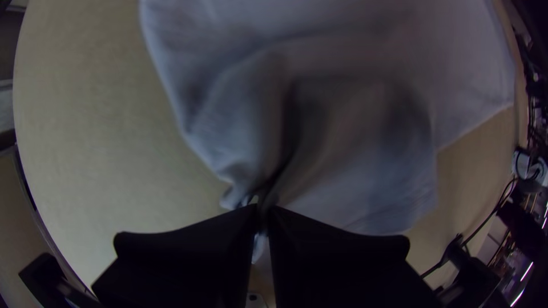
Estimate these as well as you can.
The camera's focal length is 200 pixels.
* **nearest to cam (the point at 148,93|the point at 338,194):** The point at 148,93
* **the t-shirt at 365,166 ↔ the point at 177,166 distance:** 131 mm
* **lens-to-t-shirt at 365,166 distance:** 130 mm
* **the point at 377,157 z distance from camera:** 129 mm
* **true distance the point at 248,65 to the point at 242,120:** 33 mm
